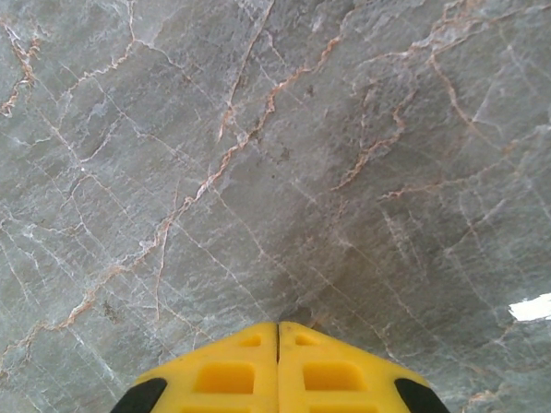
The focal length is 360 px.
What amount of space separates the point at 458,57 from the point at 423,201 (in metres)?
0.032

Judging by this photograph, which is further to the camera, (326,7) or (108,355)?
(108,355)

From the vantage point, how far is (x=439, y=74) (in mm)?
77

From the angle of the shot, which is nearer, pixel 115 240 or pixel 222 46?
pixel 222 46

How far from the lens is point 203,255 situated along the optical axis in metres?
0.105

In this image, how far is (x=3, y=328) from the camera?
0.459ft

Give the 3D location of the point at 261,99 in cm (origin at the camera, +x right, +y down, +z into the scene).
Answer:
(-0.3, -2.7, 9.0)

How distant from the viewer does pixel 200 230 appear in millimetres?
104

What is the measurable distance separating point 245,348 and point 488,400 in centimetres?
6.4

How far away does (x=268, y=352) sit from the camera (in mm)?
73

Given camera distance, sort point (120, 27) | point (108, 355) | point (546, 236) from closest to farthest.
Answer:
point (546, 236)
point (120, 27)
point (108, 355)

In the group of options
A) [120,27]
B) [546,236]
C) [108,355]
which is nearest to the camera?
[546,236]

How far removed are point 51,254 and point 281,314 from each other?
3.27 inches

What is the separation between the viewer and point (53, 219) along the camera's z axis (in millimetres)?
120

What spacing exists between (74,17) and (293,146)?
2.91 inches

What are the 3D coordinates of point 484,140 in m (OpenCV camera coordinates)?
(0.045, -0.014, 0.077)

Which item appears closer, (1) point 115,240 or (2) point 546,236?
(2) point 546,236

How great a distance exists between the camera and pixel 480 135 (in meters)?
0.077

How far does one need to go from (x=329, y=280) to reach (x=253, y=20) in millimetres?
68

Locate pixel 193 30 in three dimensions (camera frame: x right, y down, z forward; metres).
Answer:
(-0.021, -0.045, 0.092)

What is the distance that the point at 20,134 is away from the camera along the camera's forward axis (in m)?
0.117

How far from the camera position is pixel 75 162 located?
0.369ft

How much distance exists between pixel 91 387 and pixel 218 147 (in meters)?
0.103
